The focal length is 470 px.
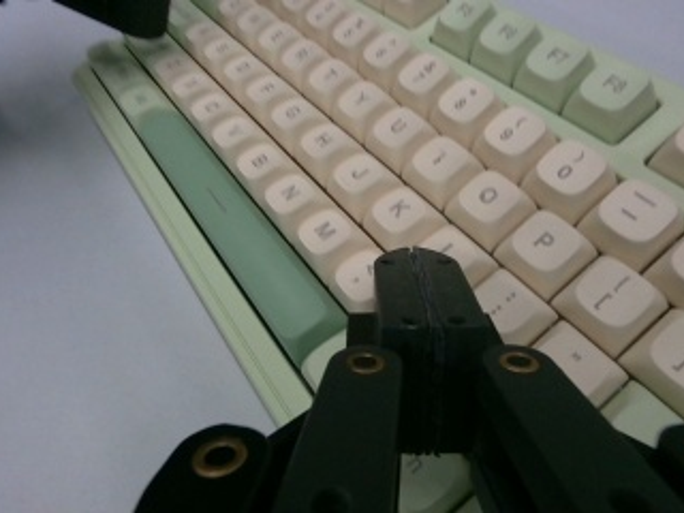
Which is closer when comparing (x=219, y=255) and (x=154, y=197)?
(x=219, y=255)

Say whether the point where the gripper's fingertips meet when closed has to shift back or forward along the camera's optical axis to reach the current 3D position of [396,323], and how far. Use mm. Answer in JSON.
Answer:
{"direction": "back", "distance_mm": 40}

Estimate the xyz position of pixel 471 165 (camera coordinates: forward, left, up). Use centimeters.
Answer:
(12.5, -3.6, 2.5)

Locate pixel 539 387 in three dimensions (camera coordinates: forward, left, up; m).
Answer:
(0.058, -0.026, -0.017)

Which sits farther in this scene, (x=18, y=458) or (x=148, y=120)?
(x=148, y=120)

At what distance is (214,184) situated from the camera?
0.150 metres

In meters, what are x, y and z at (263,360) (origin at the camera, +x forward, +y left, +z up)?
(0.120, 0.020, -0.026)

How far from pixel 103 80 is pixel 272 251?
133mm

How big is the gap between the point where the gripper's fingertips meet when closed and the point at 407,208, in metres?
0.024

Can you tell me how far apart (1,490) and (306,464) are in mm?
146

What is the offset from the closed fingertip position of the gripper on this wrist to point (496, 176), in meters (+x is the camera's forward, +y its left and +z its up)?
(0.009, -0.025, 0.028)

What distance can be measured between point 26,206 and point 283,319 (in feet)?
0.530

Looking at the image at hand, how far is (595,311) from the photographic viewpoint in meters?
0.098

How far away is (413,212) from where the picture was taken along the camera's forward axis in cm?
12.3

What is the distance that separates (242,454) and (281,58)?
155 mm

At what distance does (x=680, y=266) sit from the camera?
94 millimetres

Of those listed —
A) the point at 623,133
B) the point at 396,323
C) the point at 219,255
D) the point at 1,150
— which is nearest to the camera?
the point at 396,323

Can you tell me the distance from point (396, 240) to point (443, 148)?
0.104 ft

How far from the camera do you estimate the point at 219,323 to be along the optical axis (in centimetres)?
13.2

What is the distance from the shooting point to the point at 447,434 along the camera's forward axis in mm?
71

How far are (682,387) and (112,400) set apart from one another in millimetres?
155

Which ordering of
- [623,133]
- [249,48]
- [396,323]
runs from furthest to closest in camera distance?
[249,48] → [623,133] → [396,323]

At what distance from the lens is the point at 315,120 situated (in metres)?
0.153

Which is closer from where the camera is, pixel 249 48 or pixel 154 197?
pixel 154 197

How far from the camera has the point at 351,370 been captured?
0.215 feet

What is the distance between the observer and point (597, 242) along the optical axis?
0.107 meters

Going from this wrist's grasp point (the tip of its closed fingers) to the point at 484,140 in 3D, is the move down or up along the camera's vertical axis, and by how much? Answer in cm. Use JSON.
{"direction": "up", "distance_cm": 3.9}
